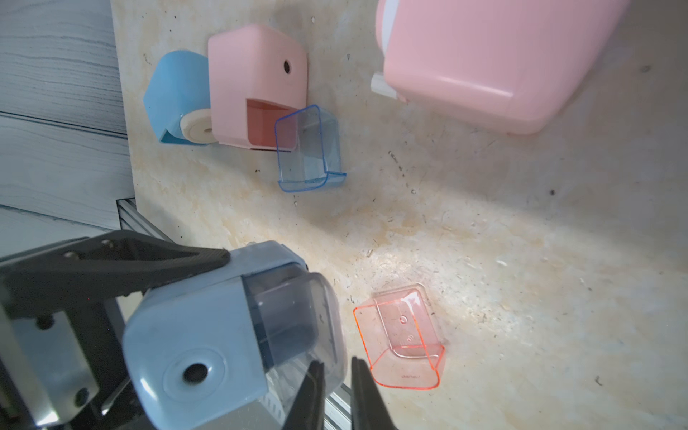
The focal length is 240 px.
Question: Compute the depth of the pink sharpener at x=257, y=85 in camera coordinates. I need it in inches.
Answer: 6.5 inches

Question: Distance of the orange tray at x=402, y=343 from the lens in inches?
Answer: 8.1 inches

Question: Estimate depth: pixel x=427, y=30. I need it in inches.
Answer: 3.3 inches

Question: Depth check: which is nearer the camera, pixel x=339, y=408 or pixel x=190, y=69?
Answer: pixel x=190, y=69

